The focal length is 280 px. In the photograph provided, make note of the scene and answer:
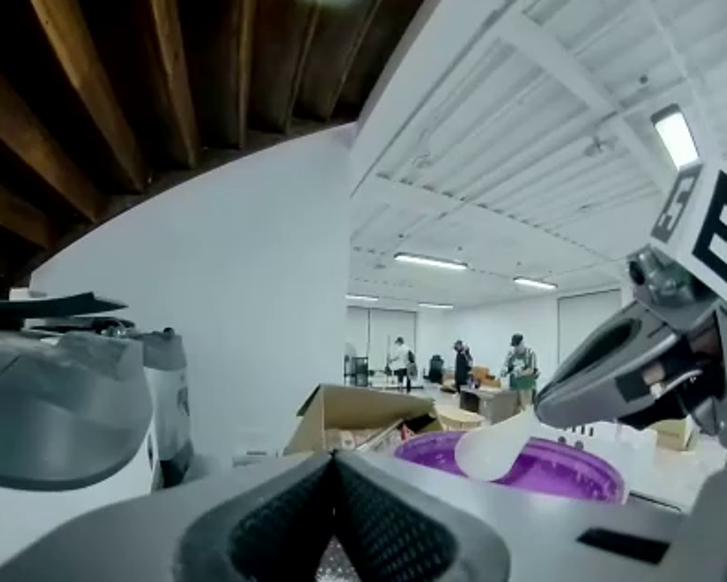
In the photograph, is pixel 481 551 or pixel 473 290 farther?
pixel 473 290

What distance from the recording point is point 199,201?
1257 mm

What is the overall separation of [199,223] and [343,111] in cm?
112.3

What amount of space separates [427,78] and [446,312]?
5126 millimetres

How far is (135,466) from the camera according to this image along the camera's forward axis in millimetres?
210

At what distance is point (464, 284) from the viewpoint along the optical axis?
16.854 ft

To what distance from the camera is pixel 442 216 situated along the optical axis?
3.041 metres

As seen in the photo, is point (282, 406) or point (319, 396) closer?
point (319, 396)

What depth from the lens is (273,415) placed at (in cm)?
138.1

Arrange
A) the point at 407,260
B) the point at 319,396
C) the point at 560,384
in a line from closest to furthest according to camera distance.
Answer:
the point at 560,384
the point at 319,396
the point at 407,260

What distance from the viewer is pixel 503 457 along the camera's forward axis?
0.184 m

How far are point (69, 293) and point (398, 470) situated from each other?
1.654 metres

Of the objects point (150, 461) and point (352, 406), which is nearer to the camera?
point (150, 461)

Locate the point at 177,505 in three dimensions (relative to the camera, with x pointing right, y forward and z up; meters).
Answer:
(-0.047, 0.049, -0.055)

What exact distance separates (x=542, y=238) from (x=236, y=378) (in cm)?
393.6

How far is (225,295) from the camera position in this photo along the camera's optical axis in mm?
1304

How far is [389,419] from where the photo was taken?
106.7 cm

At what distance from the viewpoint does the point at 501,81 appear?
1.422 metres

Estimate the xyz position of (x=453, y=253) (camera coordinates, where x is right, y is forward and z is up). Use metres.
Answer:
(1.374, 4.203, 0.582)

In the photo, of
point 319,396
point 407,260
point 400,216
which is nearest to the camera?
point 319,396

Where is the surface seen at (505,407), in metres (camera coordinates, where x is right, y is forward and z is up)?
(2.096, 3.657, -1.648)

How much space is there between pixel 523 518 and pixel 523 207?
11.372ft

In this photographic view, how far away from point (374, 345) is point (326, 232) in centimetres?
405.2
